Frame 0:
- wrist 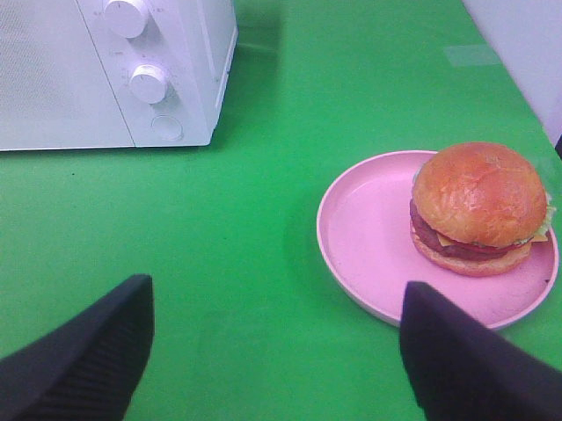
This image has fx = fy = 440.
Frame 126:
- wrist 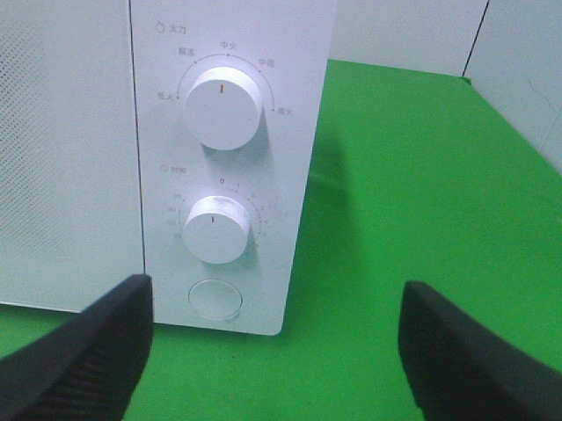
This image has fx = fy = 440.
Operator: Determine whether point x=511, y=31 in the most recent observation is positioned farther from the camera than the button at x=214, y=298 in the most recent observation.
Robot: Yes
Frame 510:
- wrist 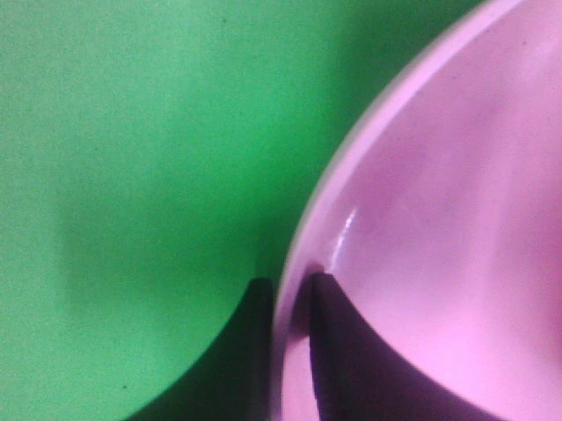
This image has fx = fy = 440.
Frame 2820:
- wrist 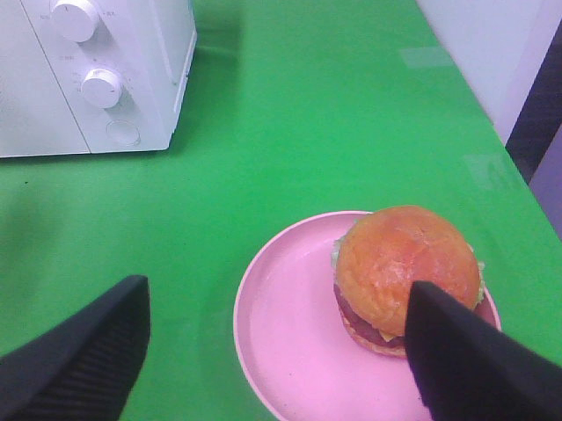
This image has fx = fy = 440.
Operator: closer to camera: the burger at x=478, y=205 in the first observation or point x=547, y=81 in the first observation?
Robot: burger at x=478, y=205 in the first observation
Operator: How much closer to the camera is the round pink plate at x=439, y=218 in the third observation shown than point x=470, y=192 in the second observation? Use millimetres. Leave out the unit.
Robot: 436
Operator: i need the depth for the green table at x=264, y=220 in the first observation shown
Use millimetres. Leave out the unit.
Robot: 453
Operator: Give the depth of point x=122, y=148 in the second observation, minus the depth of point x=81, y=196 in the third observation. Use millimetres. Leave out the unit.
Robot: 129
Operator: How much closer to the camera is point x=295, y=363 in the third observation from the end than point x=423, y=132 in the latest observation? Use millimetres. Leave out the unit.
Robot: 222
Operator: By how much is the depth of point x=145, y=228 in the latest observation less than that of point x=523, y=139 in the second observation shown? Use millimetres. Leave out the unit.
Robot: 256
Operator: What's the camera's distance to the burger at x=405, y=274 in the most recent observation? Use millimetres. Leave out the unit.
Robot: 295
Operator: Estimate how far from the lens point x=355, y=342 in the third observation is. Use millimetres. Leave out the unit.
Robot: 86
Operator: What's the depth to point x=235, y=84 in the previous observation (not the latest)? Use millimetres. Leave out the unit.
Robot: 100
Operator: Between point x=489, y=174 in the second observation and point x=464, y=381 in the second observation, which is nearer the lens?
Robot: point x=464, y=381 in the second observation
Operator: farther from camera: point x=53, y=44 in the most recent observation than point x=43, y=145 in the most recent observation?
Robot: No
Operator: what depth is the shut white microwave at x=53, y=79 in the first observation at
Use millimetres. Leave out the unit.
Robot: 458
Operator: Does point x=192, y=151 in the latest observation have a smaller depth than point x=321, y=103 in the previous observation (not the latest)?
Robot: No
